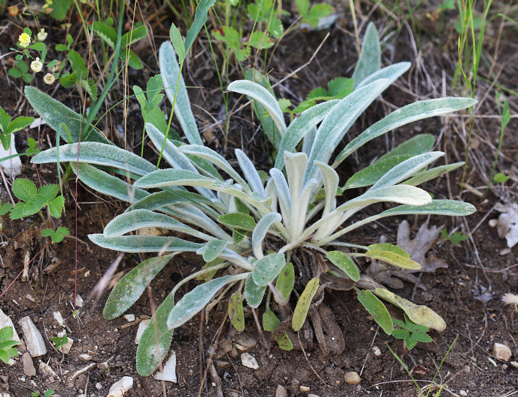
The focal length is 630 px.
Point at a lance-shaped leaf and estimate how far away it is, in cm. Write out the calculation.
Position in the image: (412, 209)
Edge pixels: (321, 242), (469, 203)
Apparent size = sqrt((469 - 321)^2 + (242 - 203)^2) = 153 px
Physical size: about 10.2 cm
Depth = focal length * physical size / apparent size = 630 * 10.2 / 153 = 42.0 cm
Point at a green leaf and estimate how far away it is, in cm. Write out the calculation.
Position in the image: (197, 300)
Edge pixels: (167, 323), (241, 274)
Apparent size = sqrt((241 - 167)^2 + (323 - 274)^2) = 89 px
Physical size: about 5.7 cm
Depth = focal length * physical size / apparent size = 630 * 5.7 / 89 = 40.3 cm
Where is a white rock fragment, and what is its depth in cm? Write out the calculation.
Position in the image: (33, 337)
Edge pixels: (23, 317), (39, 355)
Apparent size = sqrt((39 - 23)^2 + (355 - 317)^2) = 41 px
Physical size: about 2.7 cm
Depth = focal length * physical size / apparent size = 630 * 2.7 / 41 = 41.5 cm
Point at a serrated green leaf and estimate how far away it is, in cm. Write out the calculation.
Position in the image: (133, 286)
Edge pixels: (103, 316), (169, 254)
Apparent size = sqrt((169 - 103)^2 + (316 - 254)^2) = 91 px
Physical size: about 6.3 cm
Depth = focal length * physical size / apparent size = 630 * 6.3 / 91 = 43.6 cm
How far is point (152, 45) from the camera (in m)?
0.52
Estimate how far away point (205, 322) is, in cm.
44.2
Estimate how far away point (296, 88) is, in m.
0.56
